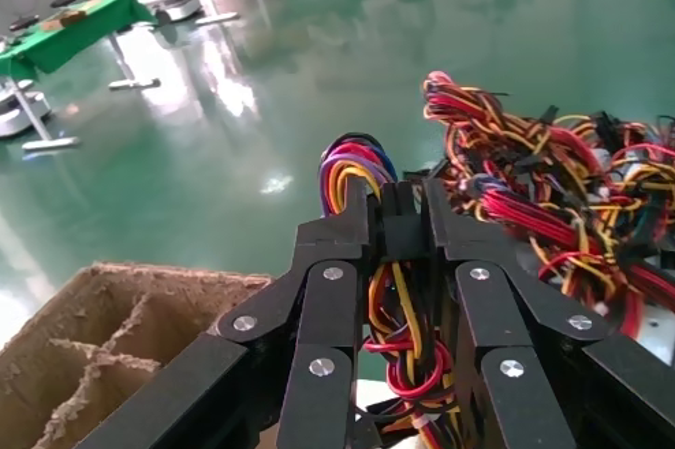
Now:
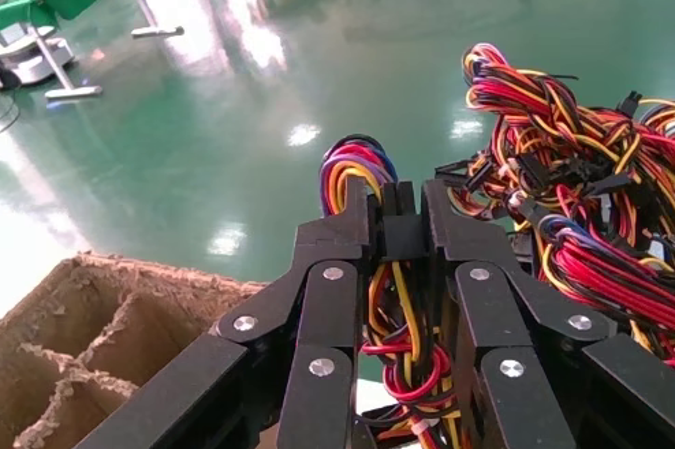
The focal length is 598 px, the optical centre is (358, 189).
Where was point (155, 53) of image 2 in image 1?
[131, 105]
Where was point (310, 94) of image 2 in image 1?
[283, 140]
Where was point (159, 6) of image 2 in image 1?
[134, 60]
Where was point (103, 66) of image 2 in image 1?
[80, 118]
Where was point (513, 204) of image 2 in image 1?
[462, 189]
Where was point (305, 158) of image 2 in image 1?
[280, 200]
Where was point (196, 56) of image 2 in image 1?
[172, 107]
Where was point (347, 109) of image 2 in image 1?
[322, 153]
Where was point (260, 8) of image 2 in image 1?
[234, 61]
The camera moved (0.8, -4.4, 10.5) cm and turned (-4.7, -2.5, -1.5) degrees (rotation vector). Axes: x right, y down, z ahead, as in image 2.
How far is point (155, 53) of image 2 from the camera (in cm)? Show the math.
Same point in image 1: (131, 105)
Lens distortion: small
Without the rotation = (131, 105) rotated by (4.7, 2.5, 1.5) degrees = (160, 50)
Parallax in x = 160 - 155 = 5 px, too small to triangulate
Depth ~ 438.0 cm
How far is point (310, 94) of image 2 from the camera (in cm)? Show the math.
Same point in image 1: (283, 140)
Lens distortion: small
Without the rotation = (283, 140) rotated by (4.7, 2.5, 1.5) degrees = (311, 89)
Parallax in y = 89 - 94 = -5 px, too small to triangulate
Depth ~ 314.8 cm
